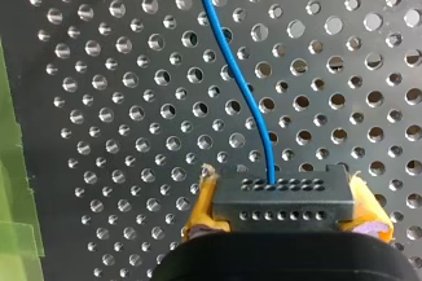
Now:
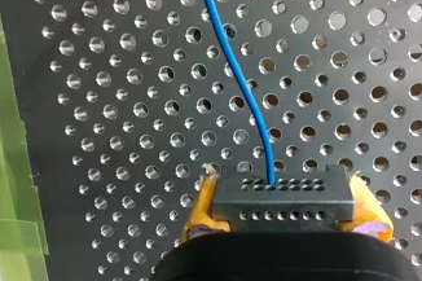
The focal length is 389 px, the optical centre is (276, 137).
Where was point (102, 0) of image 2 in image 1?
[99, 3]
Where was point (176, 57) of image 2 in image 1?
[172, 61]
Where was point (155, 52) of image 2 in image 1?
[152, 56]
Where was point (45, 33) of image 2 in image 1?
[41, 35]
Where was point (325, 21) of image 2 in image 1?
[321, 26]
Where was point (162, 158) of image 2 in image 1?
[158, 161]
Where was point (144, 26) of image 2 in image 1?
[140, 30]
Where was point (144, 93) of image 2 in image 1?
[140, 97]
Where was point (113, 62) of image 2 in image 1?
[109, 66]
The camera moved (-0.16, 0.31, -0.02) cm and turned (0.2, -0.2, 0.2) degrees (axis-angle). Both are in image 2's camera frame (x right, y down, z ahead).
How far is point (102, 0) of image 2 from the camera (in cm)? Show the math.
In image 1: (99, 3)
Lens distortion: small
Corrected for the turn = (99, 3) rotated by (-0.2, 0.2, -0.2) degrees = (100, 5)
Disparity in y = 5 - 0 = 5 px, too small to triangulate
Depth ≈ 22.3 cm
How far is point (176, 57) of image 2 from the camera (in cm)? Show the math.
In image 1: (172, 61)
Lens distortion: small
Corrected for the turn = (172, 61) rotated by (-0.2, 0.2, -0.2) degrees = (173, 63)
Disparity in y = 63 - 57 = 6 px, too small to triangulate
Depth ≈ 22.6 cm
